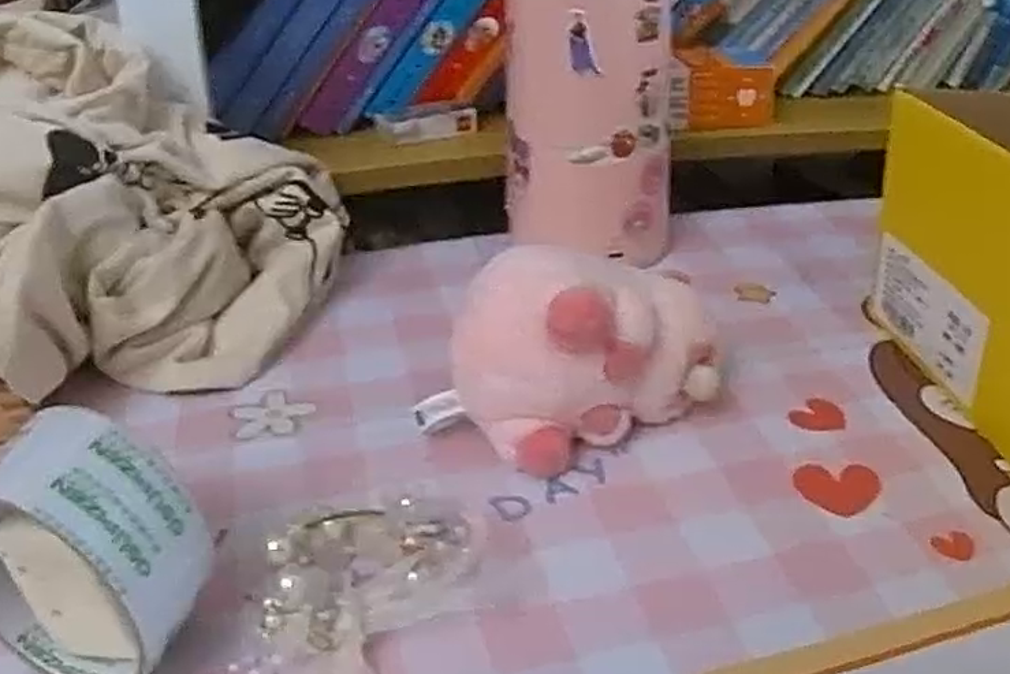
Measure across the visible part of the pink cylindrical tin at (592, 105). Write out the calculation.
Actual size ≈ 8.8 cm
Edge pixels: (506, 107), (680, 104)
Apparent size = √((680 - 506)² + (107 - 104)²) = 174 px
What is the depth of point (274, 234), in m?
0.48
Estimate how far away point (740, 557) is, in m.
0.35
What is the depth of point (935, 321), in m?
0.43
